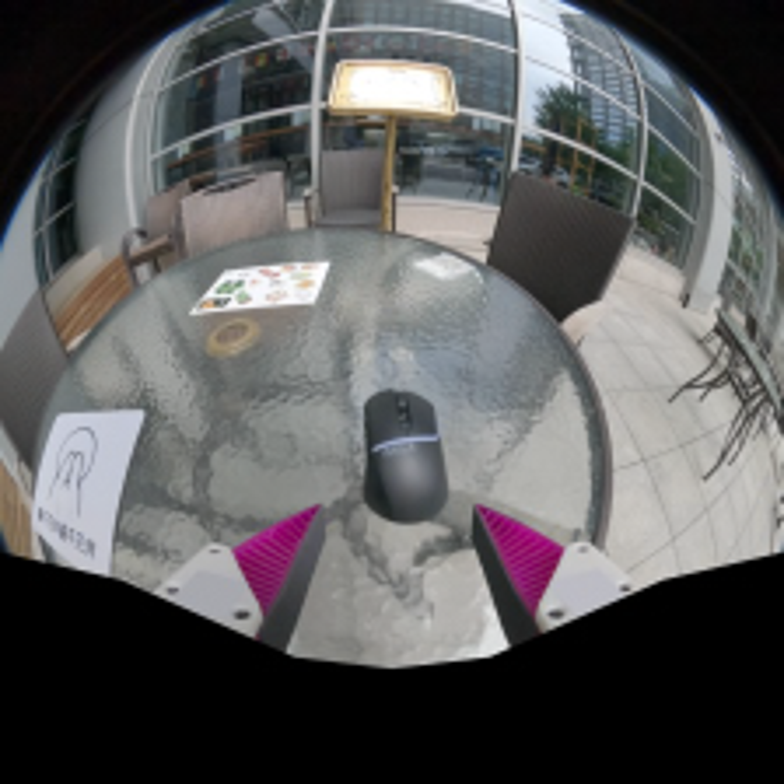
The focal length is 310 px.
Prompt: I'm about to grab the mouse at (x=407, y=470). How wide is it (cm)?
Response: 5 centimeters

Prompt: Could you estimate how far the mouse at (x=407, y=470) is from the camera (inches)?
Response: 8 inches

